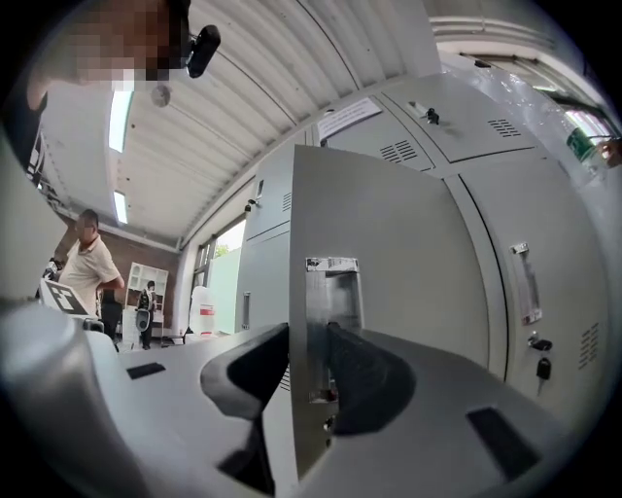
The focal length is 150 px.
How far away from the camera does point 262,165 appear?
0.61 m

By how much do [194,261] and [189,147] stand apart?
260.8 centimetres

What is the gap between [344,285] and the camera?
116 millimetres

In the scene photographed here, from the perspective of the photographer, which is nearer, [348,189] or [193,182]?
[348,189]

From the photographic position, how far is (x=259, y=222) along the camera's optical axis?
18.31 inches

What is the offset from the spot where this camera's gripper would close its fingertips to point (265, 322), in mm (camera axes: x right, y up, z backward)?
(-103, -126, -221)

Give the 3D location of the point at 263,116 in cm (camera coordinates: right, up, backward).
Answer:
(-48.3, 136.4, -116.4)

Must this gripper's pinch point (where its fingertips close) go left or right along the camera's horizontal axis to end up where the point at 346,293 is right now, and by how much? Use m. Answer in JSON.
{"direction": "right", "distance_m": 0.036}

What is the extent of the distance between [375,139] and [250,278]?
0.51m

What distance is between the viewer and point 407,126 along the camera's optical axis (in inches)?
9.97

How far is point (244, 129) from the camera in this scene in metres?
1.27

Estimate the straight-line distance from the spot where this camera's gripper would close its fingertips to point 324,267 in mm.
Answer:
43

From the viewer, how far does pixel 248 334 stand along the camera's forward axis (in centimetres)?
7.8

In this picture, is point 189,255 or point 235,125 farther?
point 189,255

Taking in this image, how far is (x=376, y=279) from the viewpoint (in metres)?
0.12

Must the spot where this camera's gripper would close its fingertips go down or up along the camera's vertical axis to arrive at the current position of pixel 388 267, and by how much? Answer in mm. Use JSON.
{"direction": "up", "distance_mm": 36}

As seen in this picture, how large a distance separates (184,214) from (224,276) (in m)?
1.78

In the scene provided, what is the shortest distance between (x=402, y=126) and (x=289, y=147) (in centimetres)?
42.5

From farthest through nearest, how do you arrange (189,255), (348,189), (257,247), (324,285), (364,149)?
1. (189,255)
2. (257,247)
3. (364,149)
4. (348,189)
5. (324,285)

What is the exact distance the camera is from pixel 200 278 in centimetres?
269.5

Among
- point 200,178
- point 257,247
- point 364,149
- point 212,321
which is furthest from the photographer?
point 200,178

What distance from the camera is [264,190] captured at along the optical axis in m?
0.52

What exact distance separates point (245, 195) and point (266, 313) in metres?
1.92

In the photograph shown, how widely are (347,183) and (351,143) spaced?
0.30 meters

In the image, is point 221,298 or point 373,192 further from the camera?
point 221,298

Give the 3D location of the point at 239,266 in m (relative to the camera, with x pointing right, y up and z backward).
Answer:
(-0.241, -0.061, -0.465)

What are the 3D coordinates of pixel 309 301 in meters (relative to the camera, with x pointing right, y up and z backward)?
(-0.001, -0.040, -0.107)
